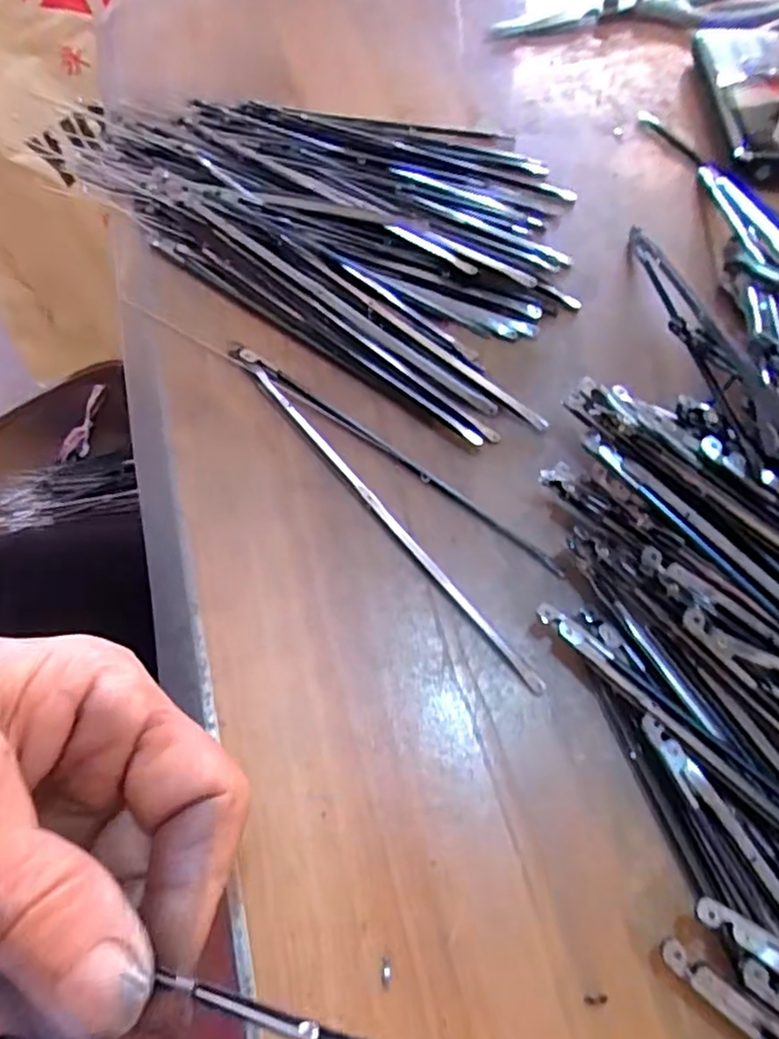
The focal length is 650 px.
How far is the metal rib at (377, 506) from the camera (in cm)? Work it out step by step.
Opposite edges: (237, 348), (542, 691)
Physical size ≈ 17.6 cm
Size in pixels = √((542 − 237)² + (691 − 348)²) = 459 px
Depth = focal length × physical size / size in pixels = 650 × 17.6 / 459 = 24.9 cm
